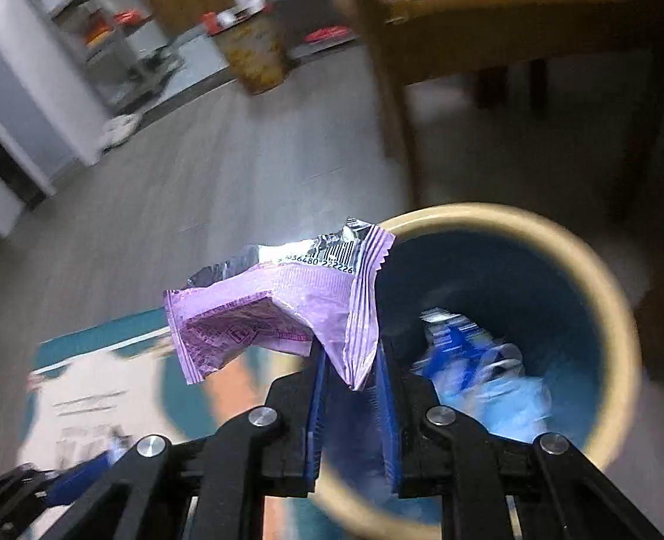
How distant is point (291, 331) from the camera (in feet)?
0.448

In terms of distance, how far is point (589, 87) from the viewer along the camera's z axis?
0.683 m

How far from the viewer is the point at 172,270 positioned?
32.14 inches

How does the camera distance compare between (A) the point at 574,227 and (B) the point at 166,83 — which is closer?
(A) the point at 574,227

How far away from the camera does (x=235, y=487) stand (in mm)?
57

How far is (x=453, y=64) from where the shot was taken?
0.295m

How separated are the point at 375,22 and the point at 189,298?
0.268 metres

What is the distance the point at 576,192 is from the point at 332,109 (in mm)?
695

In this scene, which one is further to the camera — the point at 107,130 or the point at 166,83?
the point at 166,83

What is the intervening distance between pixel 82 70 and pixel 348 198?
198.4 cm

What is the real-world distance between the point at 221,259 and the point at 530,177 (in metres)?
0.661

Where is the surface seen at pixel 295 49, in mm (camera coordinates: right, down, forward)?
(-152, -843, 1211)

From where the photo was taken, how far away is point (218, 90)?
1.425 metres

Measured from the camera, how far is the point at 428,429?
74mm

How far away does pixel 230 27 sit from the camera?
38.36 inches

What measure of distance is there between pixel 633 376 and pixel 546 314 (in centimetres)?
12.6

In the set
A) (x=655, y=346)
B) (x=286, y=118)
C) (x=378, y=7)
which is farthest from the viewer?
(x=286, y=118)

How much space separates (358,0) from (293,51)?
3.815ft

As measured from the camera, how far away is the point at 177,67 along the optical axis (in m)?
2.085

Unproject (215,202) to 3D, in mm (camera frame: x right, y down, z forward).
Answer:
(-303, -172, 901)

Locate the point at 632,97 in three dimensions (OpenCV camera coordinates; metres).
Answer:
(0.769, -0.443, 0.614)

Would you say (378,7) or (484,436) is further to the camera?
(378,7)

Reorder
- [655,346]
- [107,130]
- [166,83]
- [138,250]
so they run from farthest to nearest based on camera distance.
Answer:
[166,83], [107,130], [138,250], [655,346]
